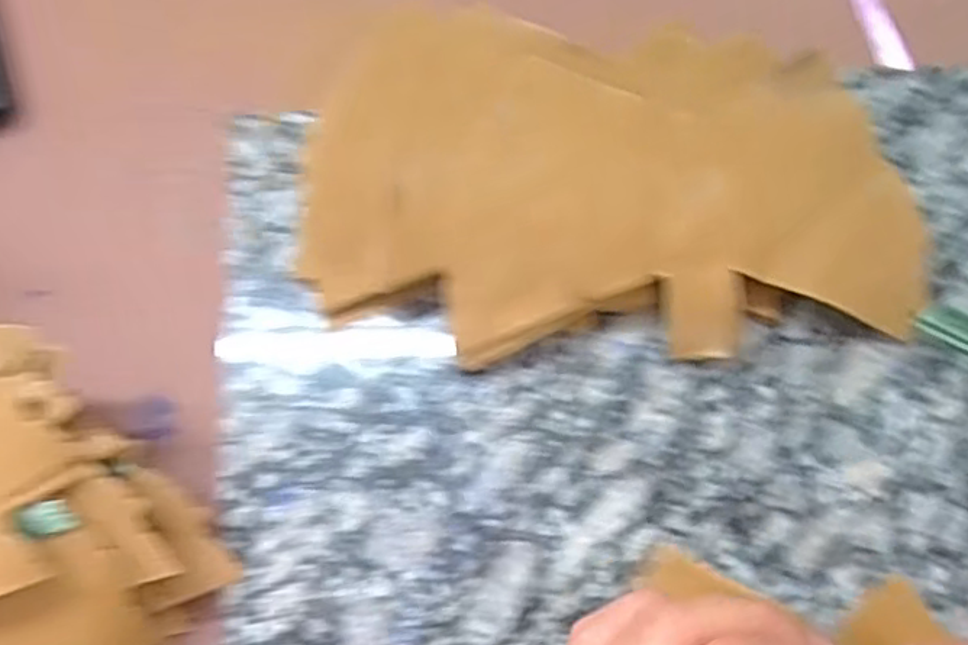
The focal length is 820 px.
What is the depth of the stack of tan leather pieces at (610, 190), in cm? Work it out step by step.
Endpoints: (301, 201), (916, 201)
Real size ≈ 21.4 cm
Size in pixels = 916 - 301 = 615 px
Depth = focal length · real size / size in pixels = 820 · 21.4 / 615 = 28.5 cm
